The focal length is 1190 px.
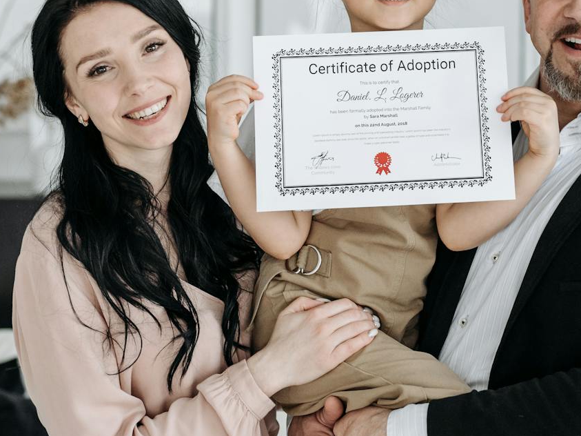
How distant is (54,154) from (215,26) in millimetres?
715

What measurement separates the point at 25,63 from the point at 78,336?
267 cm

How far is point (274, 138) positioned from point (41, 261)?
1.25ft

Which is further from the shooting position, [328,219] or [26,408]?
[26,408]

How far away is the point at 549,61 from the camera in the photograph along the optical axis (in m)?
1.82

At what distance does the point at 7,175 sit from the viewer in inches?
165

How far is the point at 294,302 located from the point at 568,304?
1.35 ft

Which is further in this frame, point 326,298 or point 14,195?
point 14,195

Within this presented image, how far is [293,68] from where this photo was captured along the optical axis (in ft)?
5.82

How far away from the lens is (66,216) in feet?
5.84

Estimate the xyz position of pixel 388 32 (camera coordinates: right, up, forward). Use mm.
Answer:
(147, 278, 1774)

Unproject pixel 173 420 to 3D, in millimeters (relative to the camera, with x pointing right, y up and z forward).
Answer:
(-165, -285, 1713)

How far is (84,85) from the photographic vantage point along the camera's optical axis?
5.80ft

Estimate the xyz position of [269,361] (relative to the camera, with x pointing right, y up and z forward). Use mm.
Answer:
(-30, -206, 1732)

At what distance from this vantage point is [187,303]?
1786 mm

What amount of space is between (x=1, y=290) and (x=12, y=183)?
0.48 m

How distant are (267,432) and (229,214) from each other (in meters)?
0.36

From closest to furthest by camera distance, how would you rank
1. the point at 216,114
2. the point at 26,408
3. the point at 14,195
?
the point at 216,114, the point at 26,408, the point at 14,195

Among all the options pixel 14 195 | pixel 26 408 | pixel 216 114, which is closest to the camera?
pixel 216 114

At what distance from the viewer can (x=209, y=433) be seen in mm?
1710

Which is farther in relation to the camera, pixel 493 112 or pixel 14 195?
pixel 14 195

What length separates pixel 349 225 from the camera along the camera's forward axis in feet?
6.21

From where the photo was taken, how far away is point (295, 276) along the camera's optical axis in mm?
1857
